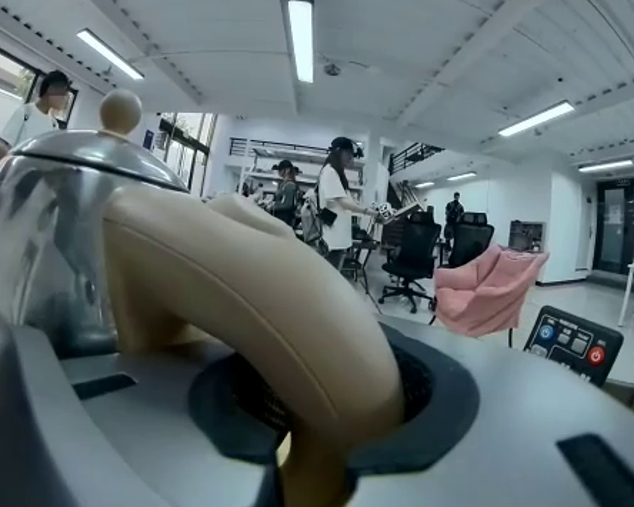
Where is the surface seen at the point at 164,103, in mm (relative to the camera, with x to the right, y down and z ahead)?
(-3250, -2878, 3282)

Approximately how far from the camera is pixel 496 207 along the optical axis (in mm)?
3619

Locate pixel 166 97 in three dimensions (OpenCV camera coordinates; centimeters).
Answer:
(-311.9, -289.2, 313.0)

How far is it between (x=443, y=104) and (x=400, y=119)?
87.1 cm

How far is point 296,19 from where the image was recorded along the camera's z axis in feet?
3.589

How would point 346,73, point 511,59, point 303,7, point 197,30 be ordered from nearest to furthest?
point 303,7
point 511,59
point 197,30
point 346,73

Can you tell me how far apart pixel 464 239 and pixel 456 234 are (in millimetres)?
120

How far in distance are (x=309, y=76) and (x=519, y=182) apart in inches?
176.74

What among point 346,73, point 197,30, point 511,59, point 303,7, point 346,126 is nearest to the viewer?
point 303,7

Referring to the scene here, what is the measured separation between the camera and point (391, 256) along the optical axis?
259.7 centimetres

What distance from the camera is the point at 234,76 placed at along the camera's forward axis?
8.229 ft

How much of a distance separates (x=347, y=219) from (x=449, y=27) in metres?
2.120

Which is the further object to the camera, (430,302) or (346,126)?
(346,126)

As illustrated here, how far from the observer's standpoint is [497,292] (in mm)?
1126

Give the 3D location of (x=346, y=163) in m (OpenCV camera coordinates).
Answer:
(0.225, -0.703, 1.575)

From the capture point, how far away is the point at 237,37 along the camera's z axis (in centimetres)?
166.5

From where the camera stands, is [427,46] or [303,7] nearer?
[303,7]

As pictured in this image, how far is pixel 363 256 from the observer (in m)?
3.212

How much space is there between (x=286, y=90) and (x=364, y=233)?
261.6cm

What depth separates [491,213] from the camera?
12.179 feet

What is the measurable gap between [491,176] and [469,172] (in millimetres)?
528

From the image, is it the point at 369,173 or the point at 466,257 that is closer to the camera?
the point at 466,257

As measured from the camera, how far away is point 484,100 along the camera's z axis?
1998mm
